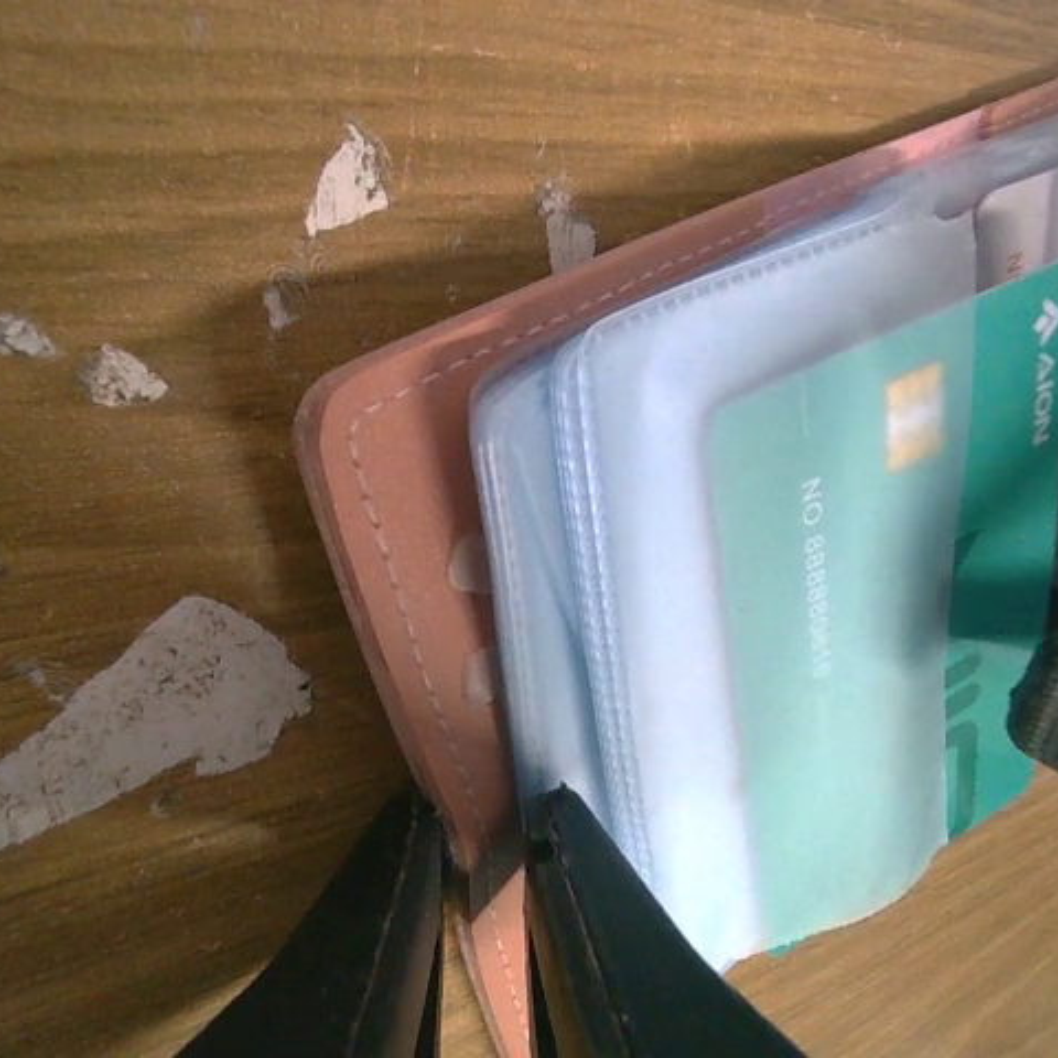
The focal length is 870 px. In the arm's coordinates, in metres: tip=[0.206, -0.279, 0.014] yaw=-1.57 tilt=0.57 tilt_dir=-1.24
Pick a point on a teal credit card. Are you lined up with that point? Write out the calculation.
Teal credit card: pixel (887, 479)
Where the gripper would land: (482, 848)
Gap right in the picture ~ 0.045 m
Gap up in the picture ~ 0.038 m
Picture right, in the arm's axes = (cos(yaw), sin(yaw)) = (cos(-1.57), sin(-1.57)) = (0.001, -1.000)
Picture up, in the arm's axes = (-sin(yaw), cos(yaw)) = (1.000, 0.001)
Move = gap right * picture right + gap up * picture up = 0.045 * (0.001, -1.000) + 0.038 * (1.000, 0.001) = (0.038, -0.045) m
Goal = tip + move = (0.206, -0.279) + (0.038, -0.045) = (0.244, -0.324) m
Length of the move = sqrt(0.038**2 + (-0.045)**2) = 0.059 m
Lined up (within 0.02 m)? 0.059 >= 0.02, so no
